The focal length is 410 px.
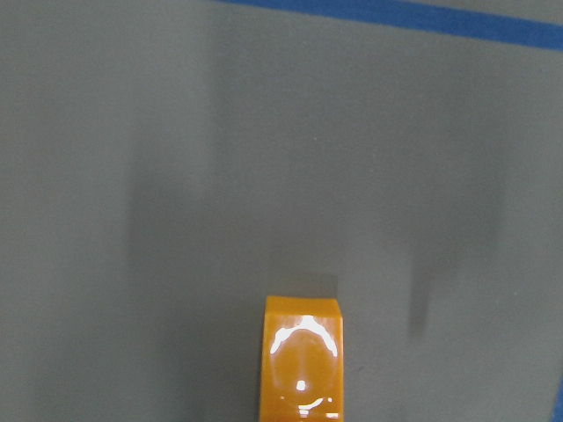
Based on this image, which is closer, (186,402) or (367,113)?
(367,113)

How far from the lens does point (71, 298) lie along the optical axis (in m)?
0.181

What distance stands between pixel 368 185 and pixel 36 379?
175mm

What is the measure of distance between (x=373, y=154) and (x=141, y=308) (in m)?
0.122

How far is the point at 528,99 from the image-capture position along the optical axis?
0.552 feet

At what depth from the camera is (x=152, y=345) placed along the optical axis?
185 millimetres

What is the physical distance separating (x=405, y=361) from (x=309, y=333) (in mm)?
57

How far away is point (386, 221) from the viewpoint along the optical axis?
0.579ft

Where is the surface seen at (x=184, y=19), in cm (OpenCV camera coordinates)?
(-3.9, -7.6, 16.2)

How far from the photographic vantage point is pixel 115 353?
7.30 inches

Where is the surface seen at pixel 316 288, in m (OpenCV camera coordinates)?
(0.015, 0.035, 0.181)

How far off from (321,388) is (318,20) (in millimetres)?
145

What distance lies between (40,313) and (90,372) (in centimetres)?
3.5

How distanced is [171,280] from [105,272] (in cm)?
2.9

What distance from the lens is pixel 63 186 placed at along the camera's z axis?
0.173 m

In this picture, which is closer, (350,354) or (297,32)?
(297,32)

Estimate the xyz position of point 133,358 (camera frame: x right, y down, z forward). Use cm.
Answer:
(-6.8, 6.8, 18.6)

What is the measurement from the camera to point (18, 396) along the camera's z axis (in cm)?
18.9

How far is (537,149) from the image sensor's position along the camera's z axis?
0.563 feet

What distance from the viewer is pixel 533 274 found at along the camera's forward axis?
18.1 centimetres

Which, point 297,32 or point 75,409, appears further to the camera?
point 75,409
